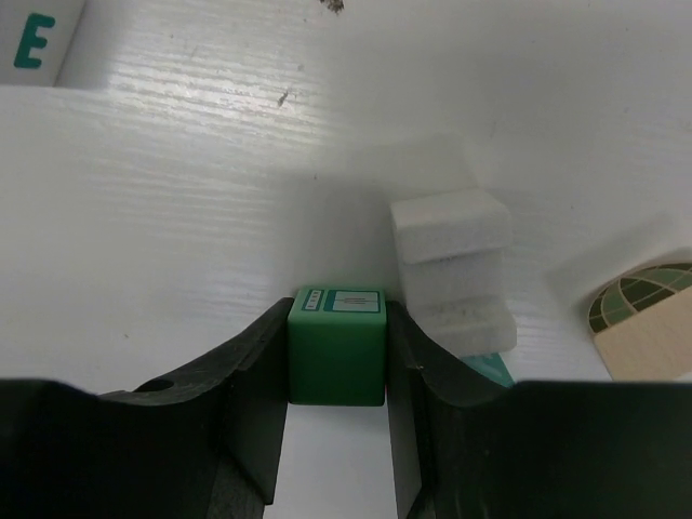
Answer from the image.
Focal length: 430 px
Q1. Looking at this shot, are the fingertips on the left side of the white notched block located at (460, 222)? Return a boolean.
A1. True

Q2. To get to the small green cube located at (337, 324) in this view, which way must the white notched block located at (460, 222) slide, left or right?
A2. left

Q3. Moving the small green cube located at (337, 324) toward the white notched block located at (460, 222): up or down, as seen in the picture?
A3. up

